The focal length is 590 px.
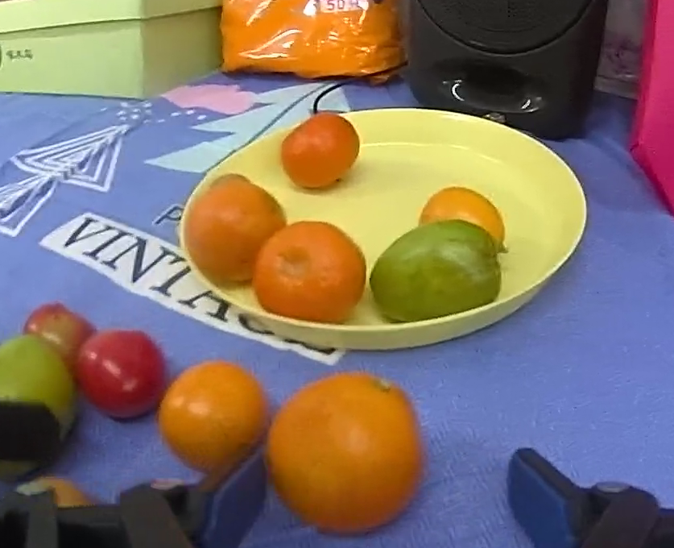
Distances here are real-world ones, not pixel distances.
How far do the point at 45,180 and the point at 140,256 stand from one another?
0.125 meters

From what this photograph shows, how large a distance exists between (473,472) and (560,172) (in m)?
0.165

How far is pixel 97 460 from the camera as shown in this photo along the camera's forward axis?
17.9cm

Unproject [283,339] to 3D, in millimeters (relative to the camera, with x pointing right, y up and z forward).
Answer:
(-21, -25, 226)

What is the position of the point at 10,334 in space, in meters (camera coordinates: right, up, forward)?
(-0.141, -0.024, 0.230)

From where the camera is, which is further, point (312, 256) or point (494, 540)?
point (312, 256)

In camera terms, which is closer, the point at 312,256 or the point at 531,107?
the point at 312,256

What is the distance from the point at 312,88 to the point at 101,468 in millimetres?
332

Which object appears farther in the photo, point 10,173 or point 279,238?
point 10,173

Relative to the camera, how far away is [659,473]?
0.526 ft

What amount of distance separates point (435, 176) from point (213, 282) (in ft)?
0.438

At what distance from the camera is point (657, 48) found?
0.225m

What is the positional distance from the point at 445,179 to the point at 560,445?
17.2cm

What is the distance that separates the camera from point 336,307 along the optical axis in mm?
211

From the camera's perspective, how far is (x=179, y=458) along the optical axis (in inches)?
6.84

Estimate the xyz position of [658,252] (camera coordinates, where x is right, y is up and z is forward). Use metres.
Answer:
(0.143, 0.011, 0.241)

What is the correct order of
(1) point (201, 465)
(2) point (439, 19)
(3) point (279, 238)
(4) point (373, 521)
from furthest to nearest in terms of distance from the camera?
1. (2) point (439, 19)
2. (3) point (279, 238)
3. (1) point (201, 465)
4. (4) point (373, 521)

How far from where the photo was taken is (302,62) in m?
0.435

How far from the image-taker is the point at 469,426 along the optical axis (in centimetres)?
18.4

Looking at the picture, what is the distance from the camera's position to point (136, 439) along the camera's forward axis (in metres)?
0.186

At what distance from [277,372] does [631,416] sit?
12.5 cm

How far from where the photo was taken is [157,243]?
281mm

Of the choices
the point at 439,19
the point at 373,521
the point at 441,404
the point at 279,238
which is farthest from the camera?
the point at 439,19
